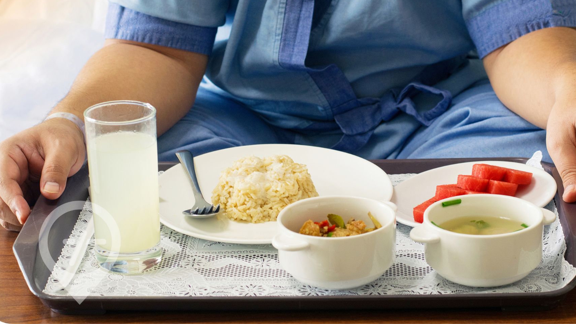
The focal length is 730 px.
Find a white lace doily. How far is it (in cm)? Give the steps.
Pixel: (269, 276)
Edges: (51, 276), (573, 268)
Span in pixels = √((573 − 51)² + (276 − 268)²) = 522 px
True span ≈ 41.7 cm
Depth = focal length × true span ÷ span in pixels = 730 × 41.7 ÷ 522 = 58.3 cm
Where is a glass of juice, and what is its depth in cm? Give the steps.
Pixel: (124, 183)
Edges: (119, 101), (129, 272)
Span in pixels = √((129 − 119)² + (272 − 101)²) = 171 px
True span ≈ 13.4 cm
Depth = focal length × true span ÷ span in pixels = 730 × 13.4 ÷ 171 = 57.2 cm
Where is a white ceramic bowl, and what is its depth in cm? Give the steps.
Pixel: (483, 249)
Edges: (413, 239), (540, 238)
Span in pixels = √((540 − 413)² + (239 − 238)²) = 127 px
True span ≈ 9.5 cm
Depth = focal length × true span ÷ span in pixels = 730 × 9.5 ÷ 127 = 54.6 cm
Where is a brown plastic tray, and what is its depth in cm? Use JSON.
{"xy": [104, 303], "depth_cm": 54.2}
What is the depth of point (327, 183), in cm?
74.2
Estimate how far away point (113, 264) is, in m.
0.587
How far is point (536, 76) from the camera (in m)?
0.835
